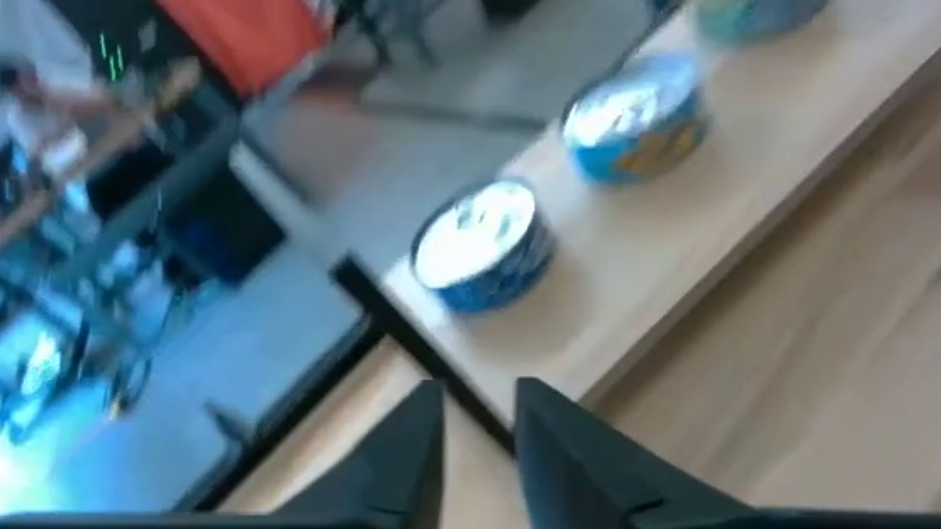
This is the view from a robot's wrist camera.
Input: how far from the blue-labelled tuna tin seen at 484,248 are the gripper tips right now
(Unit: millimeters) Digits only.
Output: 216
